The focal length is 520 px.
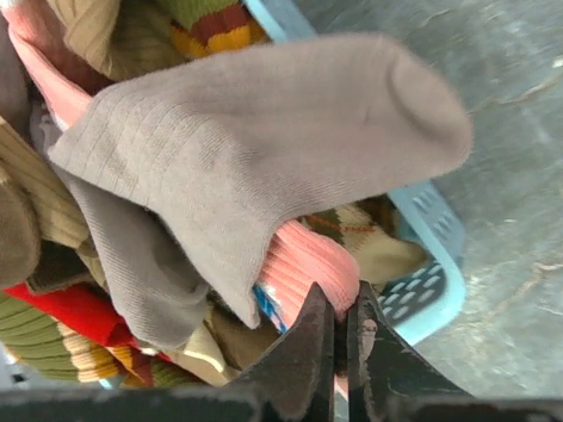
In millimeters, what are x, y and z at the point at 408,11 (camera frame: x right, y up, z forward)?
(66, 103, 263)

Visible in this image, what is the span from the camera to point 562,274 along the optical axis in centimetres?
25.3

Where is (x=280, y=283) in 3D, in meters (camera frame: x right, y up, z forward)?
(0.000, -0.020, 0.144)

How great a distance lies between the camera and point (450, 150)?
6.47 inches

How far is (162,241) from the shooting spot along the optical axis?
20.8 centimetres

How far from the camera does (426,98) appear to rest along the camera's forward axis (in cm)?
16.4

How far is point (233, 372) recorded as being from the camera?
0.259 m

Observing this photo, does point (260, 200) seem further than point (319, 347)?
Yes

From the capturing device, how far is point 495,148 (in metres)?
0.256

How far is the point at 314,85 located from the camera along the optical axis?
16.5 centimetres

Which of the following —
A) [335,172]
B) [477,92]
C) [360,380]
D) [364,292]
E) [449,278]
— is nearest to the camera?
[360,380]

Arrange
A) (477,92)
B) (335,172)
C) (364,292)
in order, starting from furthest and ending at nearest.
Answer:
(477,92) → (335,172) → (364,292)

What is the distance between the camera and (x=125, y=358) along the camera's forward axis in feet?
0.926

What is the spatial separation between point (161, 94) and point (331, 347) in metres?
0.102

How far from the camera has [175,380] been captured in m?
0.282

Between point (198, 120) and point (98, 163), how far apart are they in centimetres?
4.4

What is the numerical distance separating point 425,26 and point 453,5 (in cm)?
1.7

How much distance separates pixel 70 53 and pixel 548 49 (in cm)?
20.8

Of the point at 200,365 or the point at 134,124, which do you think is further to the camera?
the point at 200,365

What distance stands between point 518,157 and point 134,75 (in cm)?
18.4

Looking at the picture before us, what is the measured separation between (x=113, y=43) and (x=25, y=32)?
0.098ft

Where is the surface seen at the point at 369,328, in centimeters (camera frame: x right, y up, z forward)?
(1.8, -2.4, 10.3)

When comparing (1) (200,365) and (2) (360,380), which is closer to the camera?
(2) (360,380)
